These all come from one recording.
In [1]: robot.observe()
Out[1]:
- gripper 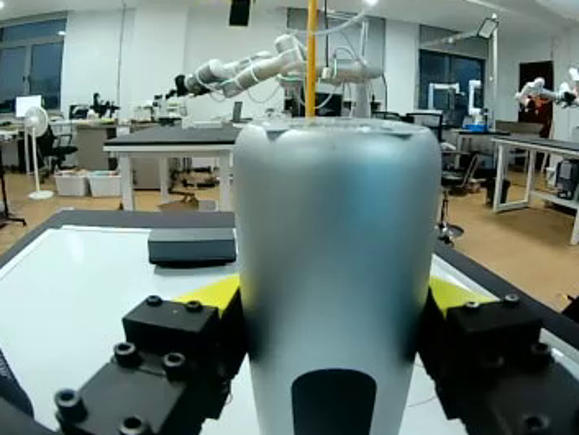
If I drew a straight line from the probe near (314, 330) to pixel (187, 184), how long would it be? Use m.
About 4.15 meters
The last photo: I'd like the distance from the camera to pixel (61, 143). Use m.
About 4.24 meters
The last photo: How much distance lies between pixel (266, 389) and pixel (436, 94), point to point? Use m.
About 5.81 meters
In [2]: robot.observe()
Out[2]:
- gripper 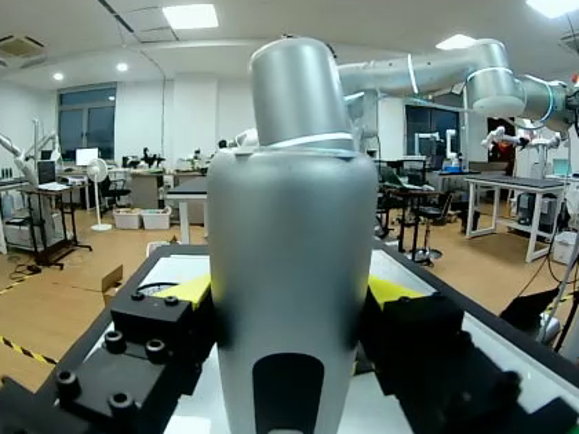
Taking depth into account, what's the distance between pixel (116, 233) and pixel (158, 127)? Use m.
About 2.41 meters
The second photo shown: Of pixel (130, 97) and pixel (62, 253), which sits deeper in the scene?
Pixel (130, 97)
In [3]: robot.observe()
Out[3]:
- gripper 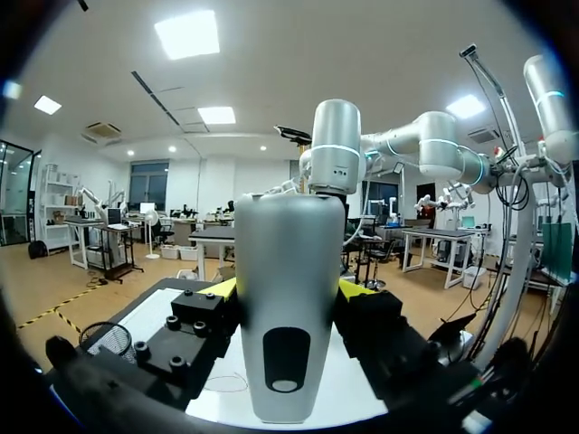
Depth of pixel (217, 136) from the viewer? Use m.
About 3.55 meters
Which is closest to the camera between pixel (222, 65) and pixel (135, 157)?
Pixel (222, 65)
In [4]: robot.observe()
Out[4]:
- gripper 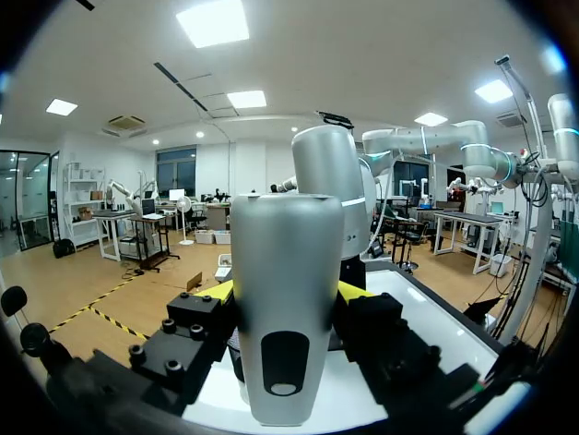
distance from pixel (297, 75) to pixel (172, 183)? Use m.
About 4.76 meters
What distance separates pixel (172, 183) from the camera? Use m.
About 5.06 meters
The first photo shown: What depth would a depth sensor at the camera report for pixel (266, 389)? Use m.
About 0.10 meters
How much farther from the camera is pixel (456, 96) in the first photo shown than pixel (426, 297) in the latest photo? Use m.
4.44 meters
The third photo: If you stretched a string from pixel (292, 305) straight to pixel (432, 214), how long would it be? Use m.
About 6.70 meters
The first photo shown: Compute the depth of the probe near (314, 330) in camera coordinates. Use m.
About 0.08 meters
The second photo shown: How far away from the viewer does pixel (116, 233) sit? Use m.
About 3.35 meters
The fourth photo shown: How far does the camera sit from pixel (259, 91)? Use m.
About 2.49 meters
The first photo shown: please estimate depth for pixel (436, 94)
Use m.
About 4.99 meters
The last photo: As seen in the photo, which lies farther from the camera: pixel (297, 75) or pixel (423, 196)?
Pixel (423, 196)
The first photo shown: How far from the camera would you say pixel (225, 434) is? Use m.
About 0.19 meters
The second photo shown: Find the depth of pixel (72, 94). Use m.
About 4.49 meters
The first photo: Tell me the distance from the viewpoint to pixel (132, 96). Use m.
About 4.49 meters
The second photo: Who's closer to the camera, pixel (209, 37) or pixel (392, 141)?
Pixel (209, 37)
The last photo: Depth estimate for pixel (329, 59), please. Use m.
About 1.69 meters
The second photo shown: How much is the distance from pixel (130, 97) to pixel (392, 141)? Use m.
About 5.20 meters
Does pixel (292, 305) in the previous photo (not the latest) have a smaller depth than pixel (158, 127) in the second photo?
Yes
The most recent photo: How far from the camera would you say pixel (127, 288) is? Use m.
About 1.55 meters
